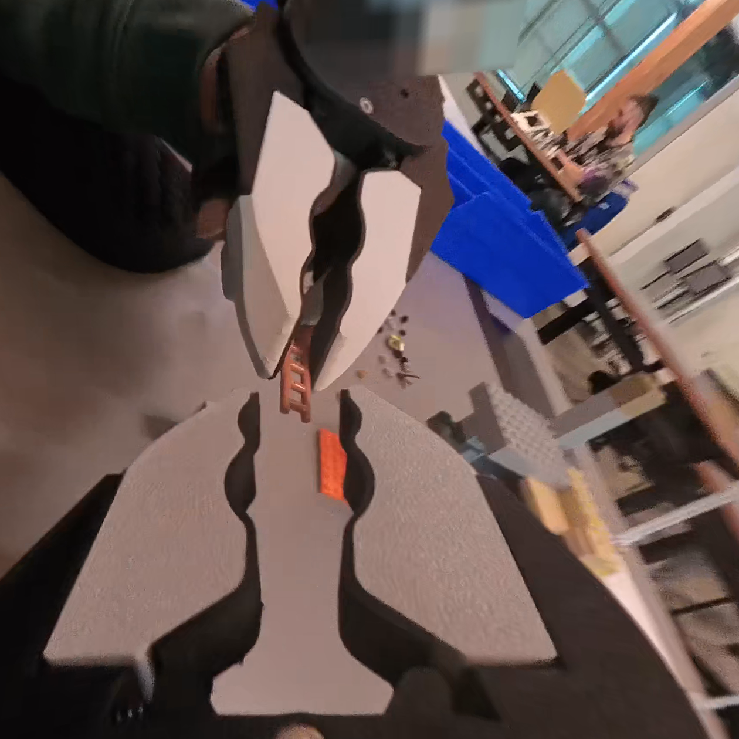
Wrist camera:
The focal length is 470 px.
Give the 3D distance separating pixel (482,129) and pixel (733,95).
~2876 millimetres

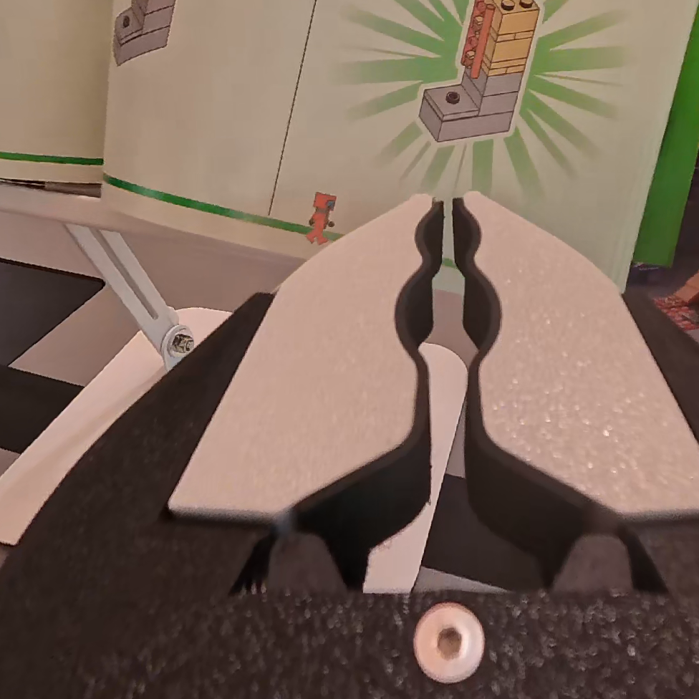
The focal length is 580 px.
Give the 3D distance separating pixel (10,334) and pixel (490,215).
~424 millimetres

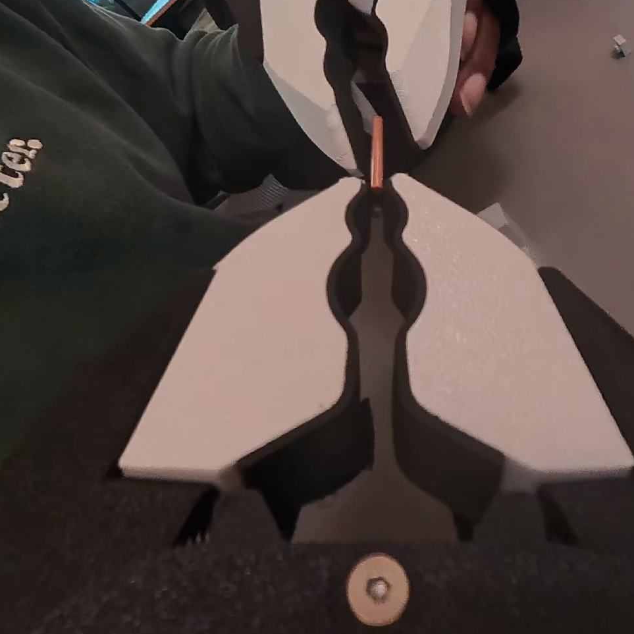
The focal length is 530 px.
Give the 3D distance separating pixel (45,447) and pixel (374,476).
~166 millimetres

